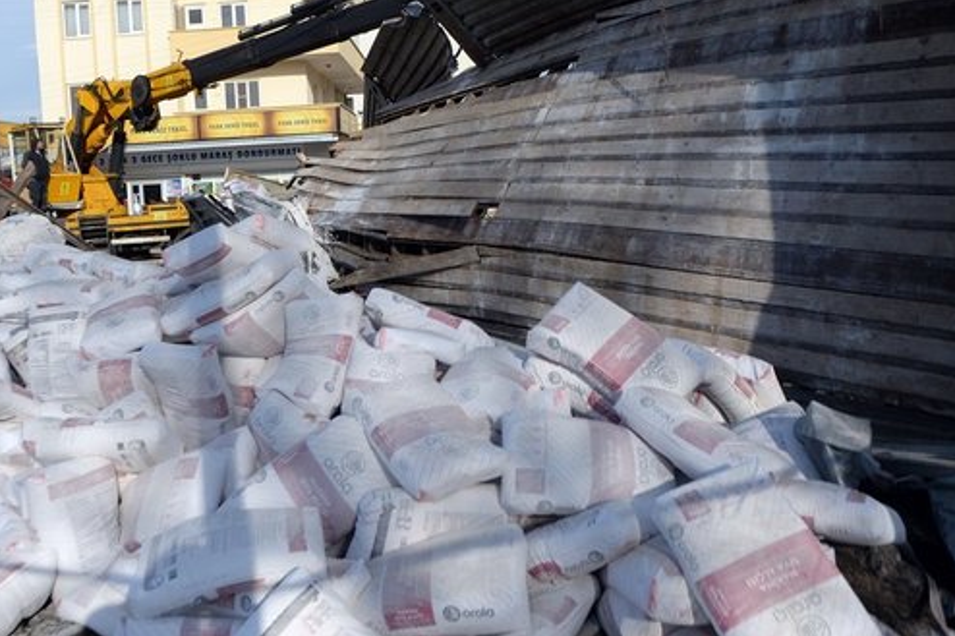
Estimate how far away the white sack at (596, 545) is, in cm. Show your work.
Edge pixels: (527, 563), (650, 520)
True span: about 40.5 cm
Span in pixels = sqrt((650 - 527)^2 + (563 - 520)^2) = 130 px
Focal length: about 840 px
Distance = focal length * true span / span in pixels = 840 * 40.5 / 130 = 261.7 cm
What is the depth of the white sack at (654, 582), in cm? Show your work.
Edge pixels: (651, 539), (700, 625)
True span: about 28.8 cm
Span in pixels = sqrt((700 - 651)^2 + (625 - 539)^2) = 99 px
Distance = focal length * true span / span in pixels = 840 * 28.8 / 99 = 244.4 cm
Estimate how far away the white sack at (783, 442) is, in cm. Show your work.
Edge pixels: (738, 424), (820, 479)
True span: about 36.4 cm
Span in pixels = sqrt((820 - 738)^2 + (479 - 424)^2) = 99 px
Distance = focal length * true span / span in pixels = 840 * 36.4 / 99 = 308.8 cm
